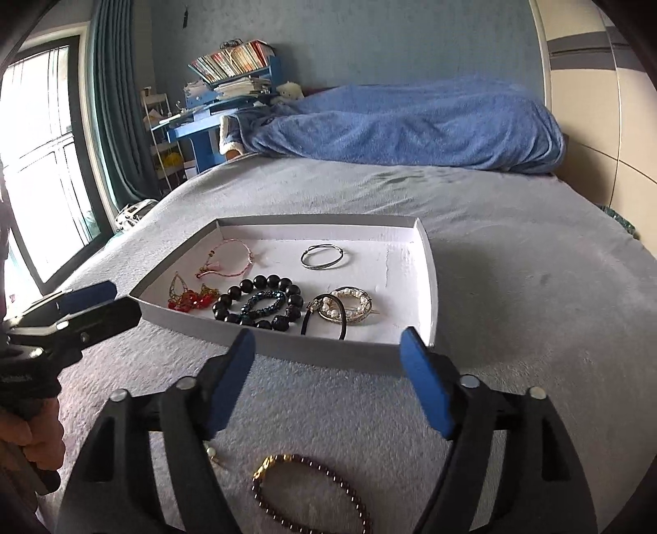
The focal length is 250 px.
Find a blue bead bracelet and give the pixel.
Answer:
(263,306)

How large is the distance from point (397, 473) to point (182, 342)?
8.16 inches

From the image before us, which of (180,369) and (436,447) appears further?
(180,369)

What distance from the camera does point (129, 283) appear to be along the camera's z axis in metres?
0.30

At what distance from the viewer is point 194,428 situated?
0.170 feet

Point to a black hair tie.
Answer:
[325,318]

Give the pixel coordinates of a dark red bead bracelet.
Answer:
[316, 489]

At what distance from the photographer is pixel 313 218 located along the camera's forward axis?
0.32m

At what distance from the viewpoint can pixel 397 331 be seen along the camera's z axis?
19.5 centimetres

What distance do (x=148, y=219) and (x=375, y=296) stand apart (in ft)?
1.90

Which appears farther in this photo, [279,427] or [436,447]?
[279,427]

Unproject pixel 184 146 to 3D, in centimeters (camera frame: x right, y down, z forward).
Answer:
(-122.6, -107.8, 176.7)

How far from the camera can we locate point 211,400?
0.06m

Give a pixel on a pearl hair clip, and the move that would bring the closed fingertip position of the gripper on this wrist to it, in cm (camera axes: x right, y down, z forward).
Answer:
(350, 313), offset (2.0, -0.1, 7.5)

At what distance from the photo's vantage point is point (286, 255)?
0.31 m

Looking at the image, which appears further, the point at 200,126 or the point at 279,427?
the point at 200,126

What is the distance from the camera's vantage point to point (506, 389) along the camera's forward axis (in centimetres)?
13.2

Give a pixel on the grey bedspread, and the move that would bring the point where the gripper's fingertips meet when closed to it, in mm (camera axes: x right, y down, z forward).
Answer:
(513, 296), offset (194, -9, 78)

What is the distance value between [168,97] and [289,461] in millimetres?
2528

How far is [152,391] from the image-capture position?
15.8cm

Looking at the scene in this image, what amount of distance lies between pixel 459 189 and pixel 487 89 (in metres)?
0.68

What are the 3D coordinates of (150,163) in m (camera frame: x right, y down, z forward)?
(-1.456, -0.881, 1.595)
